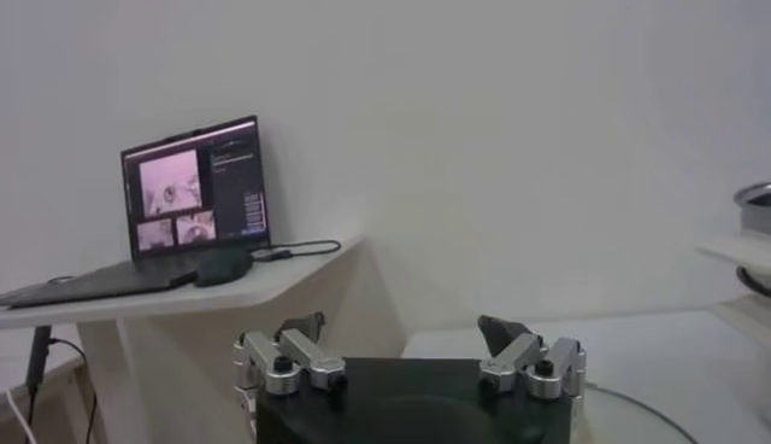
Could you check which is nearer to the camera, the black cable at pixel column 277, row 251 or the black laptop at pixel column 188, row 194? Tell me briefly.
Looks like the black cable.
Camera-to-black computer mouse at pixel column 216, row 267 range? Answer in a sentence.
It's roughly 0.499 metres from the lens.
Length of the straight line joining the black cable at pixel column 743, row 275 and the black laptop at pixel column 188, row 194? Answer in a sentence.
That's roughly 0.864 metres.
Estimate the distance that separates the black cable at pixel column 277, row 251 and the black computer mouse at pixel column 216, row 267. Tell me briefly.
Straight line: 0.138 metres.
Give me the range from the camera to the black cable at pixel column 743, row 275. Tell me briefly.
Looks like 0.359 metres.
